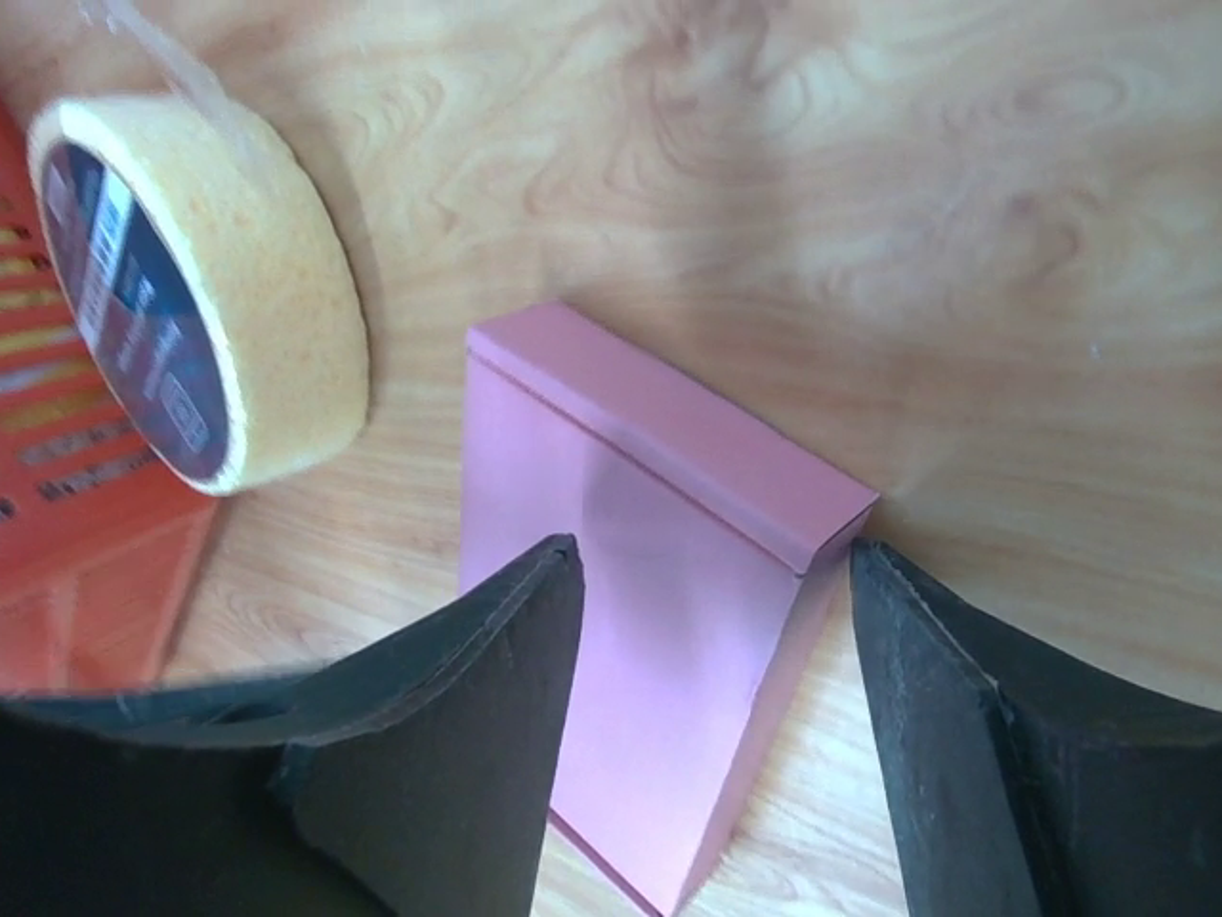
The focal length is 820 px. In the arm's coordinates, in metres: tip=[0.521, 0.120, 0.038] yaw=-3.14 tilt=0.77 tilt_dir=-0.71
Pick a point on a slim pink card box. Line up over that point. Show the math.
Slim pink card box: at (613, 457)
Going straight down, the gripper lands at: (694, 552)
Gap right in the image ≈ -0.013 m
Gap up in the image ≈ 0.018 m
Image right, in the arm's axes = (cos(yaw), sin(yaw)) = (cos(-3.14), sin(-3.14)) = (-1.000, -0.002)
Image up, in the arm's axes = (-sin(yaw), cos(yaw)) = (0.002, -1.000)
Move = gap right × image right + gap up × image up = -0.013 × (-1.000, -0.002) + 0.018 × (0.002, -1.000) = (0.013, -0.018) m
New position = tip + move = (0.521, 0.120) + (0.013, -0.018) = (0.534, 0.102) m
Distance to move = √(0.013² + (-0.018)²) = 0.022 m
Lined up already (within 0.02 m)? 0.022 ≥ 0.02, so no
